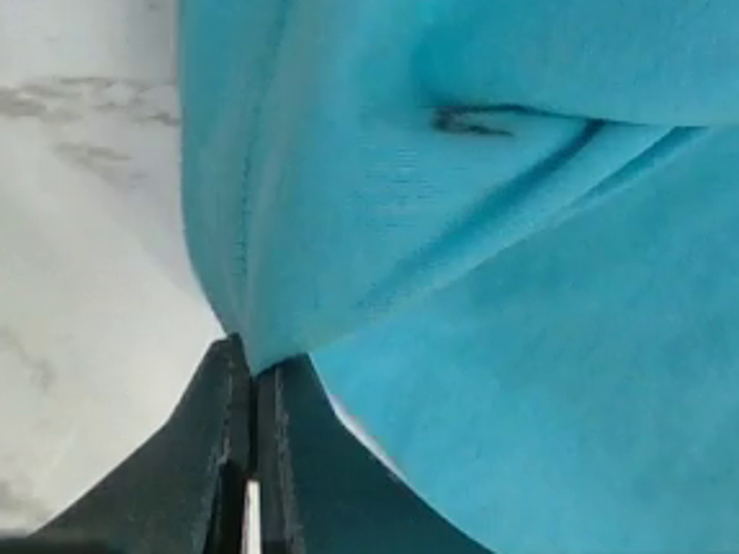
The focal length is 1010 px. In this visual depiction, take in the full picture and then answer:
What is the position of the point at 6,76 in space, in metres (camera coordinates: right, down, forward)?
(-0.073, -0.040, 0.195)

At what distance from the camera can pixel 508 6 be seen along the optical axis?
16.9 cm

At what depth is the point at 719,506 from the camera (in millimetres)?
216

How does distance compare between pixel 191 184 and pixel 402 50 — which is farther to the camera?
pixel 191 184

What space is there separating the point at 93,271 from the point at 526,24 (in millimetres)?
104

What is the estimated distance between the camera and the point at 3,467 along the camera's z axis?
0.240 metres

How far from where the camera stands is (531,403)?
0.211m

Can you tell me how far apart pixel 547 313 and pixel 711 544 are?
2.52 inches

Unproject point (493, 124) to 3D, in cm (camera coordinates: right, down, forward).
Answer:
(2.1, -2.6, 17.7)

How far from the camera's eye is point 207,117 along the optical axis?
0.182 m

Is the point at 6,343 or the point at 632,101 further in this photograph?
the point at 6,343

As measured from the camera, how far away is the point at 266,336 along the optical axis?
14.2 cm

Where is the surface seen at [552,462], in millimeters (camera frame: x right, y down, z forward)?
(38, 38, 216)

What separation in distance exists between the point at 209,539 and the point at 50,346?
15.7 cm

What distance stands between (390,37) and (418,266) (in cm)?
3.9

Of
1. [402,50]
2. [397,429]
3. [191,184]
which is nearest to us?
[402,50]

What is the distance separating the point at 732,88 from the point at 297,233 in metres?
0.074

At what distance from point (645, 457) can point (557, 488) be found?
0.019m

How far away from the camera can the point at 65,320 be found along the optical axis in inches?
8.61

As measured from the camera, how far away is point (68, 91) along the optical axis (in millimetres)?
195

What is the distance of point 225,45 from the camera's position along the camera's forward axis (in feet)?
0.578

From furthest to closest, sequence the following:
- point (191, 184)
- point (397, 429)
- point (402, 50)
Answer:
point (397, 429)
point (191, 184)
point (402, 50)
